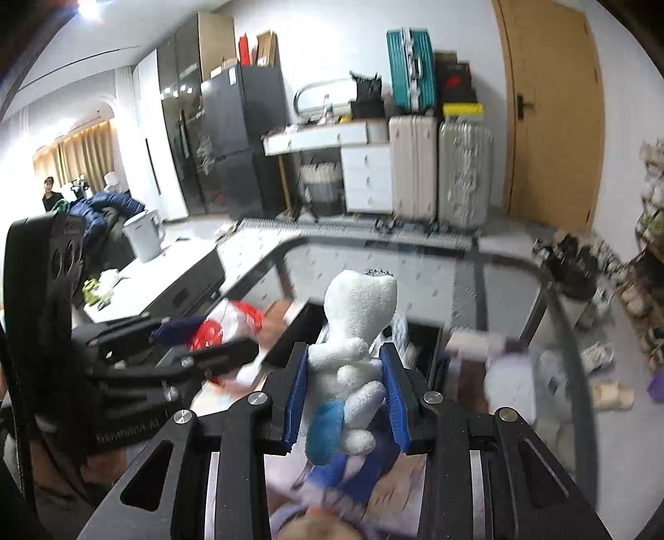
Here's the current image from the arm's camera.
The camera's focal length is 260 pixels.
Prompt: Determine whether the packet seen at (224, 324) is positioned at a distance of less than 0.31 meters from the camera. Yes or no?
Response: Yes.

Prompt: What distance separates the point at (145, 150) from the camera?
Response: 2.04 meters.

Prompt: Depth of the point at (508, 110) from the viewer?
Response: 1.25 meters.

